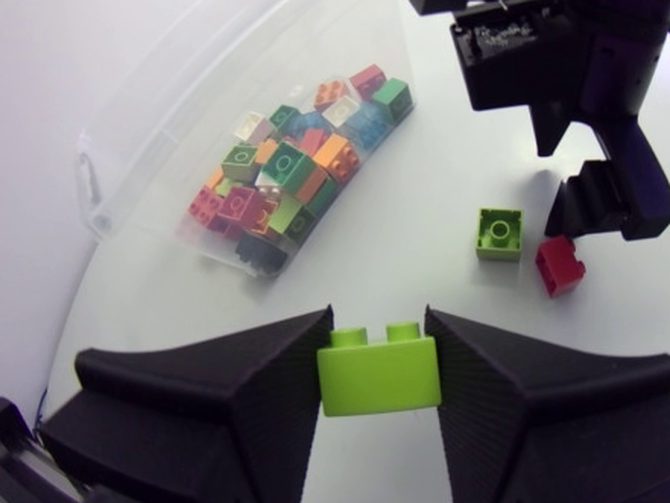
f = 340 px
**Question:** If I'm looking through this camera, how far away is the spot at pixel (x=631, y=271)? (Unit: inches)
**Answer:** 6.9 inches

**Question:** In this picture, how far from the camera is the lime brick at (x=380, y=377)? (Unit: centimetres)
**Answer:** 8.7 centimetres

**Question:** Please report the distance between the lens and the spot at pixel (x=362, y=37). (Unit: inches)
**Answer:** 8.4 inches

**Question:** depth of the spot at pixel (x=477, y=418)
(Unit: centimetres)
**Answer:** 5.3 centimetres

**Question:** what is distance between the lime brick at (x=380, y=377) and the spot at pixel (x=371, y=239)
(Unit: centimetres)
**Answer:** 19.8 centimetres

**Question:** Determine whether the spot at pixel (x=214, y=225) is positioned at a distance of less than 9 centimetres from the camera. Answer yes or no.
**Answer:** no

